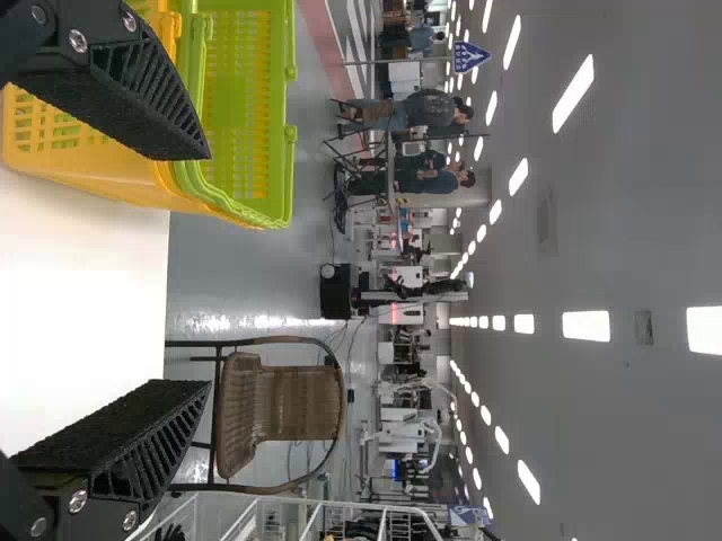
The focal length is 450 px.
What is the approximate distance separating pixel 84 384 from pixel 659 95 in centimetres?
374.4

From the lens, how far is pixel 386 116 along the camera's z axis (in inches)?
219.55

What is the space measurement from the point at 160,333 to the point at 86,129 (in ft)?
1.217

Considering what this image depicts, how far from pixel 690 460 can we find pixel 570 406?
1.965 m

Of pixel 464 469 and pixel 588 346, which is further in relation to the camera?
pixel 464 469

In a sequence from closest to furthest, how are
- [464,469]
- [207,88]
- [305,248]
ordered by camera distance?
[207,88], [305,248], [464,469]

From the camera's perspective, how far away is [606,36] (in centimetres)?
383.6

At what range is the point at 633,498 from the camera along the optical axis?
11.404ft

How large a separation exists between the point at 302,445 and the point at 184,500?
224.6 cm

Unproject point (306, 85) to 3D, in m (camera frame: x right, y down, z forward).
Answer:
(-0.584, -1.798, 4.342)

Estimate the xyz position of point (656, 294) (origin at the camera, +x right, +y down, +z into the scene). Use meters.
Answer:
(2.064, 0.192, 3.139)

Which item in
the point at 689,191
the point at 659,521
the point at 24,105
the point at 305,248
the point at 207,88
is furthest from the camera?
the point at 305,248

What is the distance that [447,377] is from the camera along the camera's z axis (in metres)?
8.666

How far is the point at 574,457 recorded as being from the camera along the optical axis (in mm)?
4592

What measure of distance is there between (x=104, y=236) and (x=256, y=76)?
0.290 m

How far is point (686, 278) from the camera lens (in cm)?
278.8

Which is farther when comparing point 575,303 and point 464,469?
point 464,469

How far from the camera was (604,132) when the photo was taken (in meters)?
3.883

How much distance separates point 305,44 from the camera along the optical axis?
4.346m

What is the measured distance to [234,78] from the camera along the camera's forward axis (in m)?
0.600

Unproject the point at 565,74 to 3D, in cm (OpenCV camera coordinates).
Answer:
(212.5, -206.2, 469.3)

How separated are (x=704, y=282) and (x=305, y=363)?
3.014 metres
